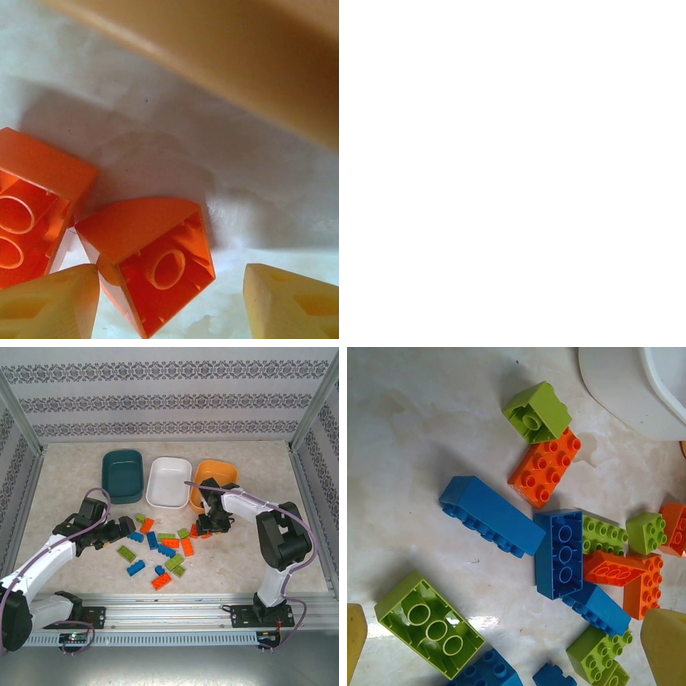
Input: From the wrist camera's point of view, how high or low is the upside-down lime brick at (429, 633) relative to the gripper's aim in inches?
Output: down: 2.4
Input: Would the hand remain short of the upside-down lime brick at (429, 633) following a 2.9 inches forward move along its axis?
Output: No.
Input: can u tell if the upside-down lime brick at (429, 633) is left or right of gripper
Output: left
